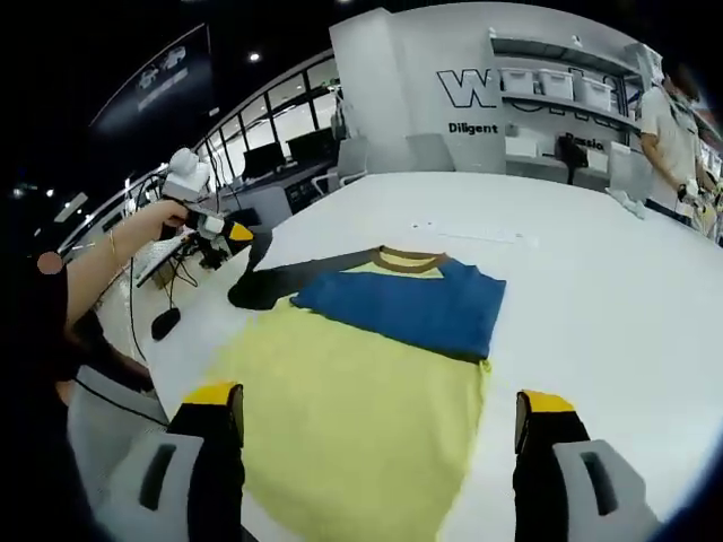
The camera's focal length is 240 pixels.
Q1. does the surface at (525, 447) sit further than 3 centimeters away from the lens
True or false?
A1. true

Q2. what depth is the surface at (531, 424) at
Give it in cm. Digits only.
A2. 6.2

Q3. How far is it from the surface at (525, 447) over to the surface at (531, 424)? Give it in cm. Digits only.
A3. 1.2

